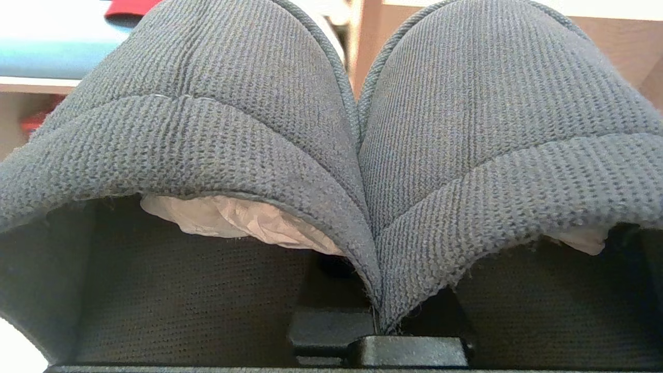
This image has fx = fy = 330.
> distance from camera to pixel 380,29? Answer in a sentence.
The camera sees pixel 380,29 at a depth of 67 centimetres.
